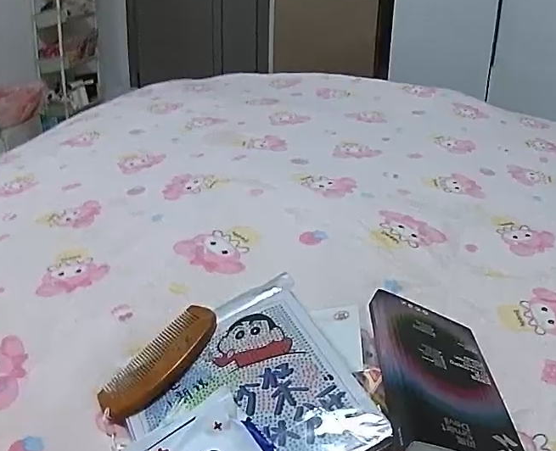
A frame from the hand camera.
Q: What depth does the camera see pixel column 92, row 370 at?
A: 43.7 centimeters
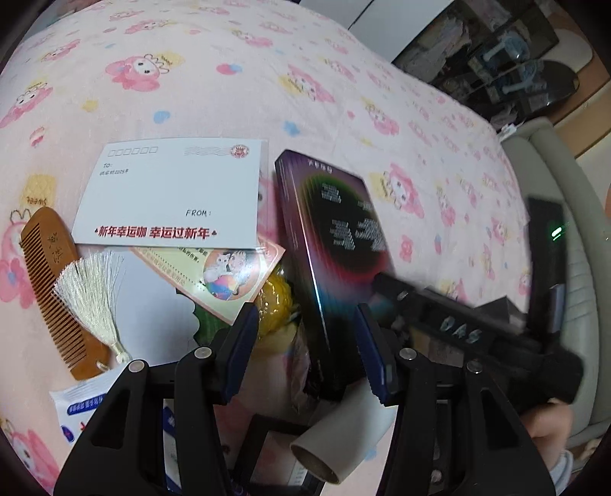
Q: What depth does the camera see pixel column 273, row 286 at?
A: 12.9 centimeters
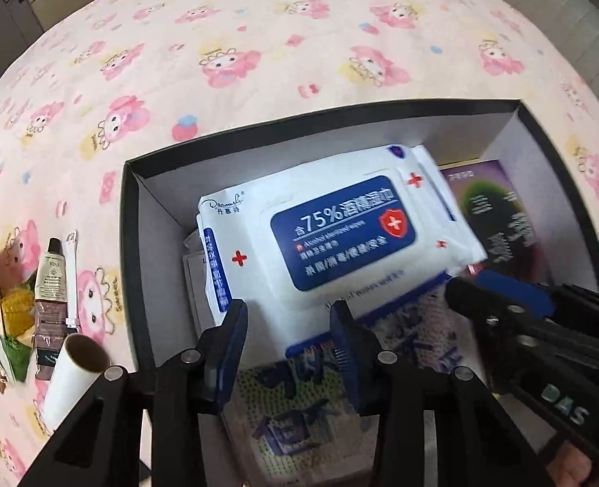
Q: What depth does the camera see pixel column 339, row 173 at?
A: 19.5 centimeters
